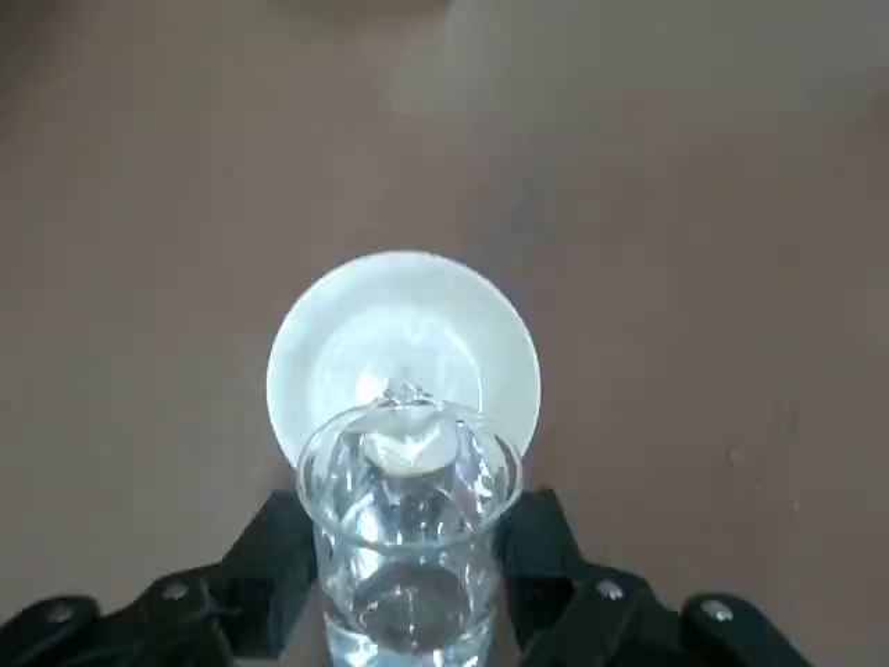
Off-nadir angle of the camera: 18°
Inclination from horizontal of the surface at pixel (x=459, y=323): 44°
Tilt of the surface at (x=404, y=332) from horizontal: 13°
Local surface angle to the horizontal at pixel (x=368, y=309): 44°
